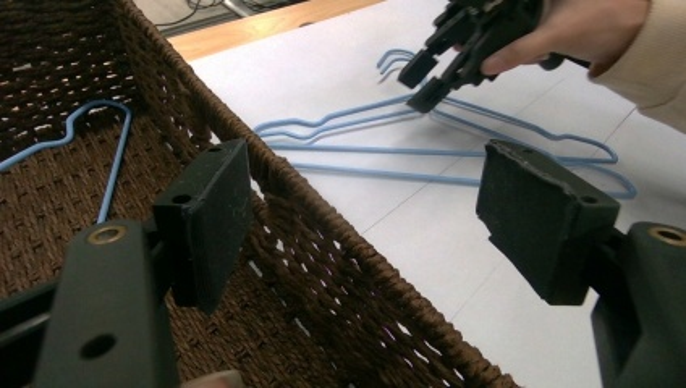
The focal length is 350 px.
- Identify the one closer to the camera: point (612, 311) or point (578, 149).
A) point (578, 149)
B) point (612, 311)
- B
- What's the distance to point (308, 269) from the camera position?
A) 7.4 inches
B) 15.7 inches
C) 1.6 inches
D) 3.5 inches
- A
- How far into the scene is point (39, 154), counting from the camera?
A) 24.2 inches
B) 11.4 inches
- B
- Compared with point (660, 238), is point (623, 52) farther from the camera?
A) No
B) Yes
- B
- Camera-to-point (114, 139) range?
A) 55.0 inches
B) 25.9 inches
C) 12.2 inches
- C
